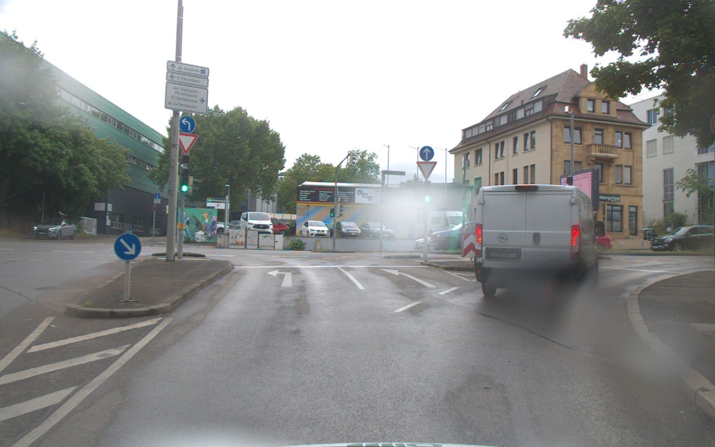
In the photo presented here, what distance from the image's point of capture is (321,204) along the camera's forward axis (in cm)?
6420

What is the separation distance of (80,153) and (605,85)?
46933mm

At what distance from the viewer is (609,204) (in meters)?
61.1

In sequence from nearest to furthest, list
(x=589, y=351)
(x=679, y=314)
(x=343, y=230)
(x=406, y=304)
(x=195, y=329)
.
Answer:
(x=589, y=351) < (x=195, y=329) < (x=679, y=314) < (x=406, y=304) < (x=343, y=230)

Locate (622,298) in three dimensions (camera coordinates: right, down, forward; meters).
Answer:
(5.34, 1.53, 12.37)

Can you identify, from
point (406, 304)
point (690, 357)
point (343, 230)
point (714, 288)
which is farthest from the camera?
point (343, 230)

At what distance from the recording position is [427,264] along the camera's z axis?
20.4 m

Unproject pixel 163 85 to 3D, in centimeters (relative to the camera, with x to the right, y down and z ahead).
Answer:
(-602, -386, 1809)

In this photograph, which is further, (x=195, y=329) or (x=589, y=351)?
(x=195, y=329)

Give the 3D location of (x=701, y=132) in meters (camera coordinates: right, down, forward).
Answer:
(9.60, -2.37, 17.06)

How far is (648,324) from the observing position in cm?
837

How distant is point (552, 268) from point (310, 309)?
461cm

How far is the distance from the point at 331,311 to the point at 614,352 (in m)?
4.30

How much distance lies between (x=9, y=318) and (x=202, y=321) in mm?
2699

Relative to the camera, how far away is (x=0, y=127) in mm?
43871

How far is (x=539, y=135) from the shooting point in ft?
188

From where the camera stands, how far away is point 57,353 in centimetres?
623

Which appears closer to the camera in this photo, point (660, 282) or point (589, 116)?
point (660, 282)

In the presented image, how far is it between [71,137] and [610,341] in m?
49.5

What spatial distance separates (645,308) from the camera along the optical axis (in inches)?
390

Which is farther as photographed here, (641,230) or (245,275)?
(641,230)

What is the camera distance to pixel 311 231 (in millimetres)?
47495

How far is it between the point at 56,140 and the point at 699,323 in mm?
49084
